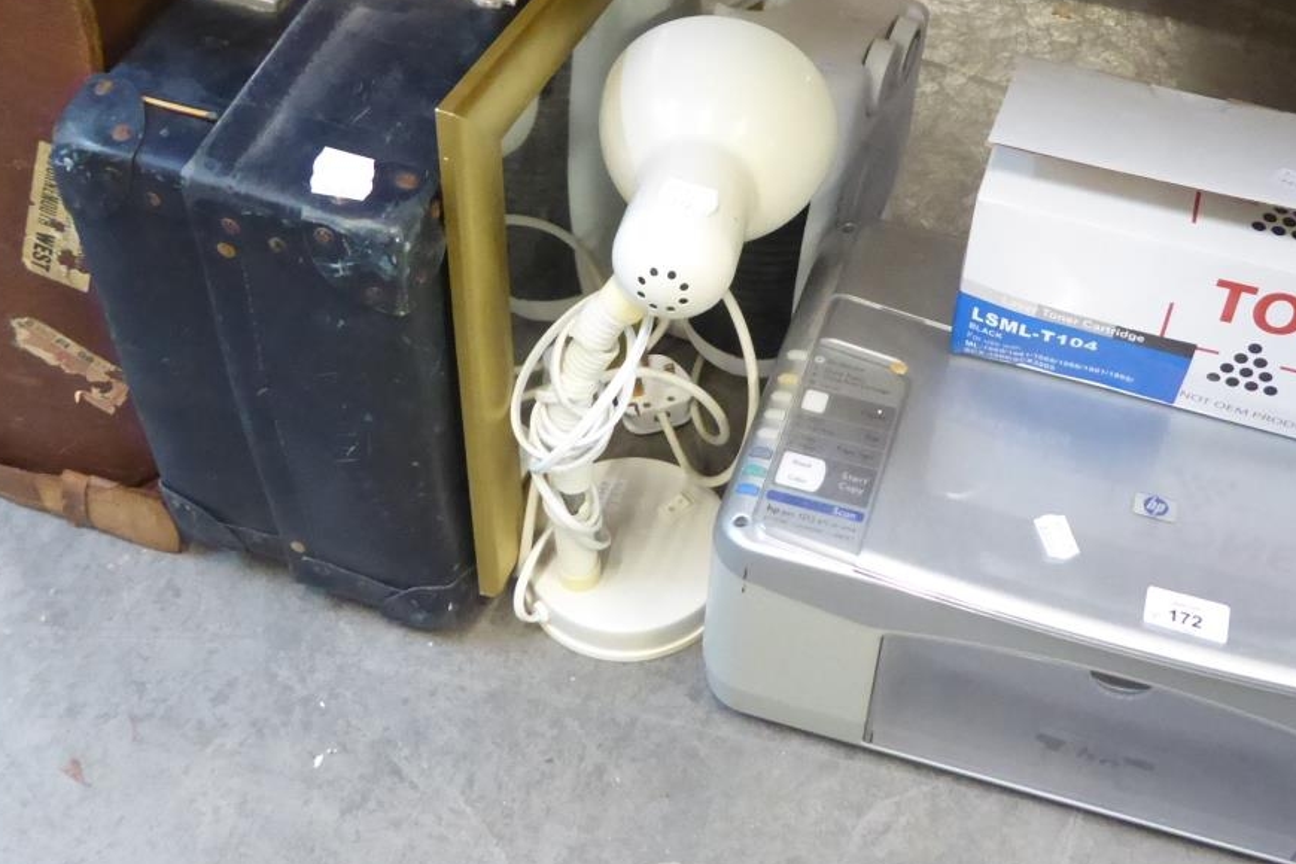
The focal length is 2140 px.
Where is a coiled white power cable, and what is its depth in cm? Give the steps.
Pixel: (589, 422)
Edges: (513, 607), (726, 294)
Size in the image = √((726 - 513)² + (607 - 294)²) = 379 px
Physical size ≈ 19.2 cm
Distance = focal length × physical size / size in the image = 2140 × 19.2 / 379 = 108.4 cm
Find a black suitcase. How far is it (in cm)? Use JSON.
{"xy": [337, 154], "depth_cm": 96.6}
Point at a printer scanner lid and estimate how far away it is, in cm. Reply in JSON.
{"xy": [1186, 525], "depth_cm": 105.9}
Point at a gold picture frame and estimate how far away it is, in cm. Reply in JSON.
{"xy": [525, 79], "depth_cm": 99.7}
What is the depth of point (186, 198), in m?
0.972
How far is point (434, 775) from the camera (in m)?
1.122
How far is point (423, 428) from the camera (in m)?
1.042
